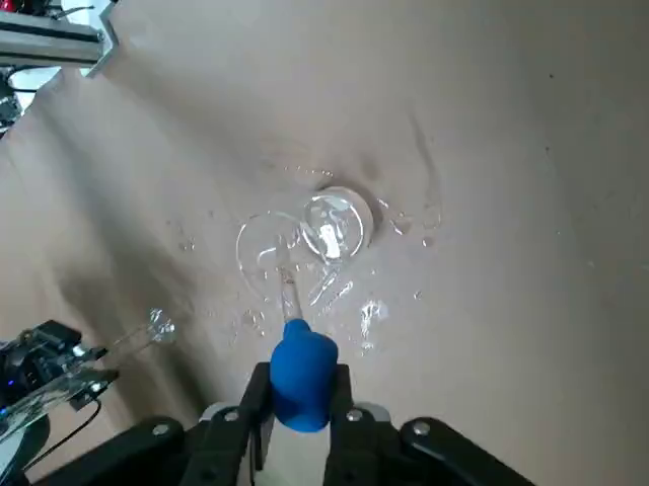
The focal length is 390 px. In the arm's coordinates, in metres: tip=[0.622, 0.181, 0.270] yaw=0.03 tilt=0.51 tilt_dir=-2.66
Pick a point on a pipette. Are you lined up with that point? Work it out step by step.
Pipette: pixel (304, 376)
Where the gripper would land: (441, 219)
Offset right in the picture ≈ 0.010 m (measured parallel to the ground, though from here the point appears left of the landing spot)
Offset up in the picture ≈ 0.017 m (measured parallel to the ground, though from here the point appears below the landing spot)
Picture right, in the arm's axes = (cos(yaw), sin(yaw)) = (cos(0.03), sin(0.03)) = (1.000, 0.030)
Picture up, in the arm's axes = (-sin(yaw), cos(yaw)) = (-0.030, 1.000)
Move = offset right × picture right + offset up × picture up = 0.010 × (1.000, 0.030) + 0.017 × (-0.030, 1.000) = (0.009, 0.017) m
Goal = tip + move = (0.622, 0.181) + (0.009, 0.017) = (0.631, 0.198) m
Length of the move = √(0.009² + 0.017²) = 0.019 m
Lined up (within 0.02 m)? 0.019 < 0.02, so yes
